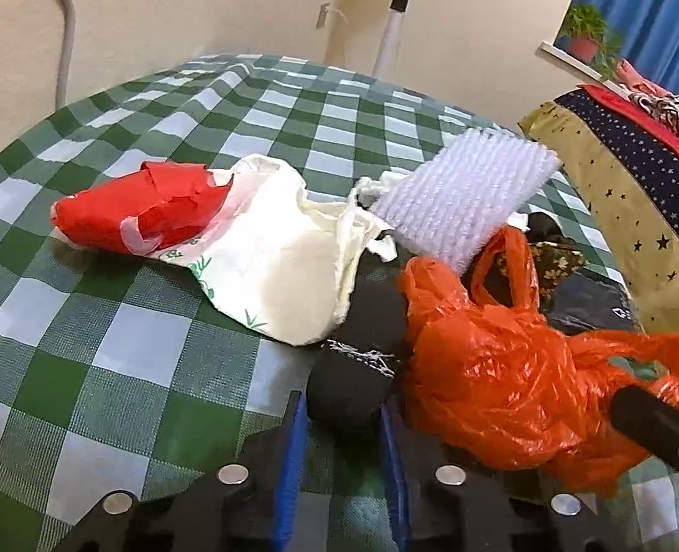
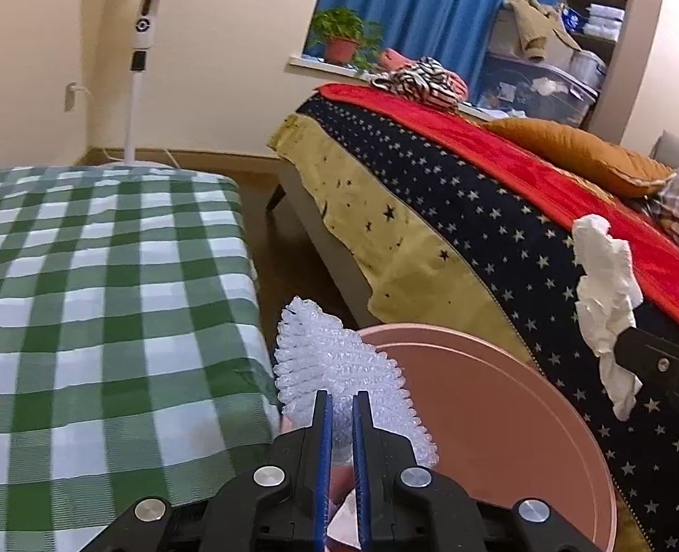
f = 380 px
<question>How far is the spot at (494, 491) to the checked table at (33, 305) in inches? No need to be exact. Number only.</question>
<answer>17</answer>
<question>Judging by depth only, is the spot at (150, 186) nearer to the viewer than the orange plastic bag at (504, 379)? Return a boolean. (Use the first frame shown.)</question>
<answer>False</answer>
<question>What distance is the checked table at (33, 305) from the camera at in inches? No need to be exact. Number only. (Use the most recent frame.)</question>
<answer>8</answer>
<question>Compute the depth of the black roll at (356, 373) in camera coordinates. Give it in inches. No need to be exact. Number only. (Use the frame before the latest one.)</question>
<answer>5</answer>
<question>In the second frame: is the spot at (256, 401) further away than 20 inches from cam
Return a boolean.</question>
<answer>False</answer>
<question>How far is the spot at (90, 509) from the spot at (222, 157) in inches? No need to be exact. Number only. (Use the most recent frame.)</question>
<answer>58</answer>
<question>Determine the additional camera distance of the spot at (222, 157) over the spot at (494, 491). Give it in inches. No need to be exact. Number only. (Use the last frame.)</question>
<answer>44</answer>
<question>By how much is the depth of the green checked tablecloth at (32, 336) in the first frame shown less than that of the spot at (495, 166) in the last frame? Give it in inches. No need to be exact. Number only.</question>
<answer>11</answer>
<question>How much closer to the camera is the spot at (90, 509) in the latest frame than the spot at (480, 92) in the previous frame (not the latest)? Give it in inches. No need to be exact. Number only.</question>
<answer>46</answer>
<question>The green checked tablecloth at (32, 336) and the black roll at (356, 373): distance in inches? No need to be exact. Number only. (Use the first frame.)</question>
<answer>5</answer>
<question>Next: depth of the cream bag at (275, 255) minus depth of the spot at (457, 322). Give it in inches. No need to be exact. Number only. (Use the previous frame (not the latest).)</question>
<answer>2</answer>
